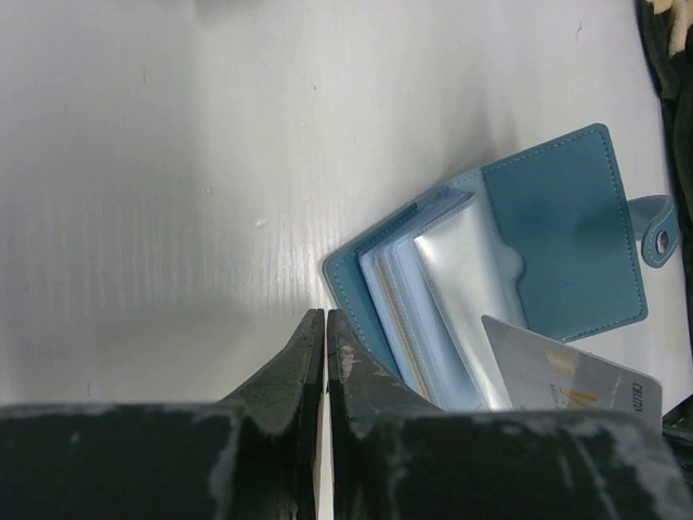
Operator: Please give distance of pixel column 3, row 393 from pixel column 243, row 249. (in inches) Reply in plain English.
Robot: It's about 3.0 inches.
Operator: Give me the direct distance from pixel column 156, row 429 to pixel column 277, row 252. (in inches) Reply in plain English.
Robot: It comes to 5.3 inches.
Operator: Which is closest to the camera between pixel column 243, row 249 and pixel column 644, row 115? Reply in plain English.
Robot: pixel column 243, row 249
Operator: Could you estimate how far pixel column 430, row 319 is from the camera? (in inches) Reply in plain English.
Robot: Around 7.6 inches.
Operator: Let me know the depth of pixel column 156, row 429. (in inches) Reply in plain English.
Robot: About 1.2 inches from the camera.
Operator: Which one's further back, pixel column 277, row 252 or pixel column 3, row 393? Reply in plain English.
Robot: Pixel column 277, row 252 is the more distant one.
